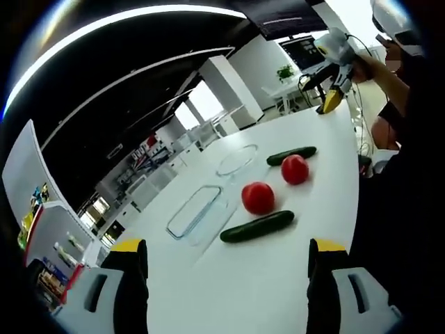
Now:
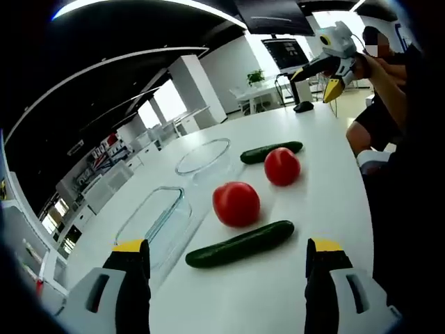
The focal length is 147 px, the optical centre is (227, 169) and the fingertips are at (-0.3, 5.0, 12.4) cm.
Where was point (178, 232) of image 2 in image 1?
[216, 219]
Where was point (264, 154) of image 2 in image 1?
[282, 159]
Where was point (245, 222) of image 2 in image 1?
[263, 211]
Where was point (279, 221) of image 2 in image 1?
[284, 210]
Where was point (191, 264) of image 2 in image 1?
[224, 239]
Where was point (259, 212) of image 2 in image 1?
[274, 204]
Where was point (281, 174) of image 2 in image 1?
[293, 176]
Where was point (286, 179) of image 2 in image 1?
[296, 179]
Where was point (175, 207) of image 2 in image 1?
[215, 200]
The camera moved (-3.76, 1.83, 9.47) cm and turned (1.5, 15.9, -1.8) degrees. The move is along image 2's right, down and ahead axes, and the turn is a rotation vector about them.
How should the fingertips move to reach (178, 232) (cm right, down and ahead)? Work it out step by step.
In image 1: (216, 219)
Lens distortion: small
Corrected for the turn = (216, 219) rotated by (-1.5, -15.9, 1.8) degrees = (171, 226)
Parallax in x = 171 − 178 = -7 px, too small to triangulate
Estimated depth ≈ 27.0 cm
Right of the camera ≈ -10.1 cm
Down from the camera ≈ 12.8 cm
Offset = (right, down, depth) − fingertips = (-10.1, 12.8, 27.0) − (-0.3, 5.0, 12.4) = (-9.8, 7.8, 14.6) cm
Between the fingers? no
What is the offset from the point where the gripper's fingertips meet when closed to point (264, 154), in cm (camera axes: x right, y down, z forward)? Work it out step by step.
In image 1: (282, 159)
Lens distortion: too large to triangulate
Estimated depth ≈ 33.5 cm
Right of the camera ≈ 8.6 cm
Down from the camera ≈ -3.6 cm
Offset = (right, down, depth) − fingertips = (8.6, -3.6, 33.5) − (-0.3, 5.0, 12.4) = (8.9, -8.6, 21.1) cm
Between the fingers? no
